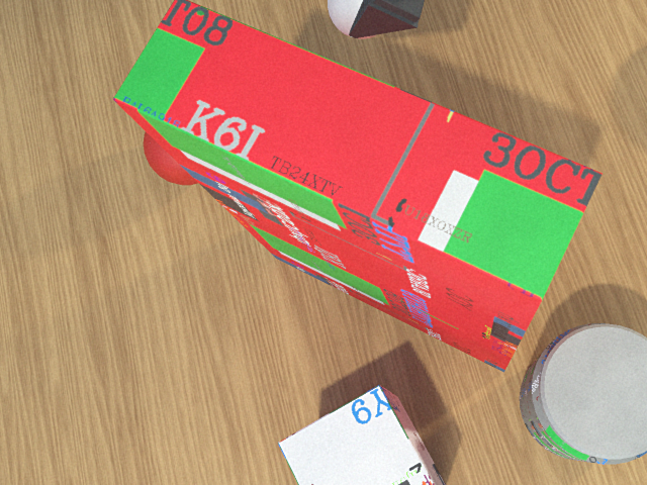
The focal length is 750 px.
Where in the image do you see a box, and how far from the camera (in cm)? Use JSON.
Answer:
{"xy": [362, 179], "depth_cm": 29.3}

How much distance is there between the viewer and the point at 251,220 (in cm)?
46.3

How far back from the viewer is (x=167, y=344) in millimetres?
596

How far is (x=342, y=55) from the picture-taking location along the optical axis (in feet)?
2.081

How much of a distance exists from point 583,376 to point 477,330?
0.206 feet

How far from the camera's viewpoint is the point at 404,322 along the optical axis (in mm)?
565

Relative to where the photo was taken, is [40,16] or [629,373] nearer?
[629,373]

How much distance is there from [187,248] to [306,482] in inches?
9.83

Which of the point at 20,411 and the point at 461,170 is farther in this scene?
the point at 20,411

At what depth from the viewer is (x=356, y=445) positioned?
1.405ft

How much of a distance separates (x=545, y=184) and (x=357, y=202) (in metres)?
0.072

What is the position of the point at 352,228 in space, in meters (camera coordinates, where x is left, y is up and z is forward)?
(-0.013, 0.006, 0.324)

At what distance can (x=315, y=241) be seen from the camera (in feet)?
1.349

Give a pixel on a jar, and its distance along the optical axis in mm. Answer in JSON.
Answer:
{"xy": [599, 395], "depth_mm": 402}

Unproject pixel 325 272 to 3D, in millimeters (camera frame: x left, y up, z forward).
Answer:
(-1, -21, 520)

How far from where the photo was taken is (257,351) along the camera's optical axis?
0.581m

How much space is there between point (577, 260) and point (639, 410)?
0.177 m

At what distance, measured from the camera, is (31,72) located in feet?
2.251

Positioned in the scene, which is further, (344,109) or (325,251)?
(325,251)
